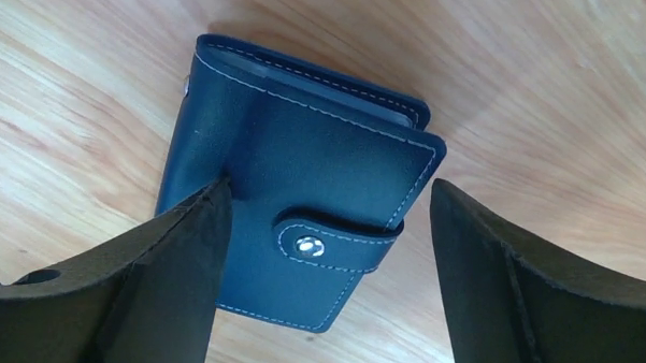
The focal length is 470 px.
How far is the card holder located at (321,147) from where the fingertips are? I'd put it at 2.0 cm.
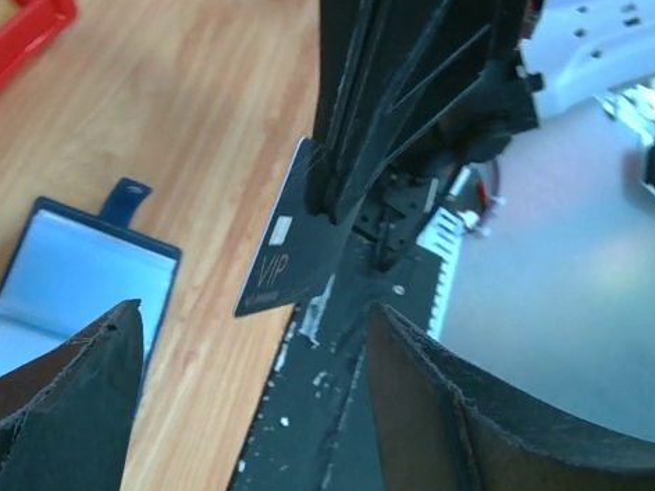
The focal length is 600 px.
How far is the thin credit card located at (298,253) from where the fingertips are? I'd put it at 5.3 cm.
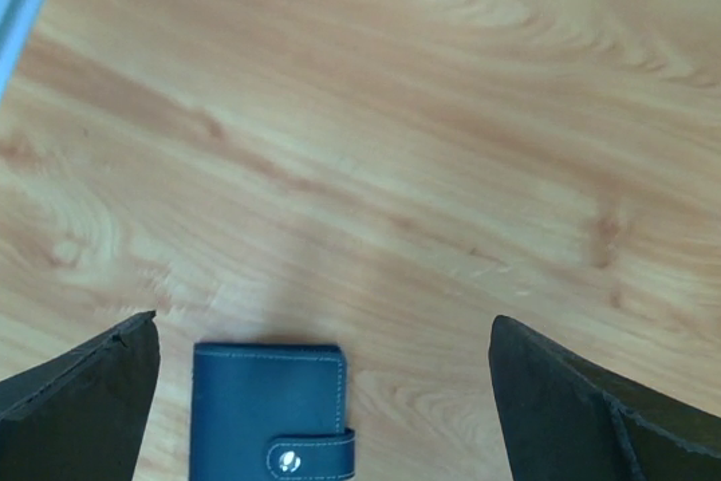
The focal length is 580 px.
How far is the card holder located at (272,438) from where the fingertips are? I'd put it at 14.9 cm.
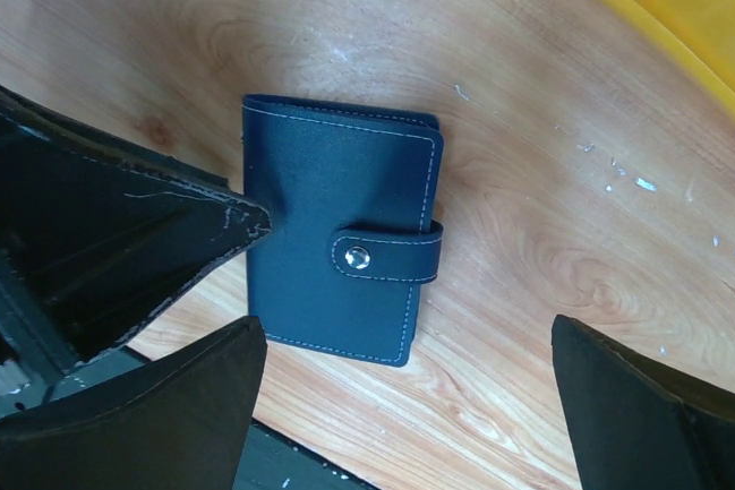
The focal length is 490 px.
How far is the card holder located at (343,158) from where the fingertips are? I'd put it at 6.7 cm.
